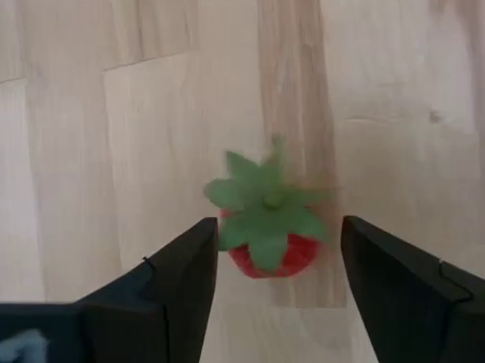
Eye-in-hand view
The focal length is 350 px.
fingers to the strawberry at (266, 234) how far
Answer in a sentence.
The distance separating the strawberry at (266, 234) from the fingertips is 0.5 centimeters.

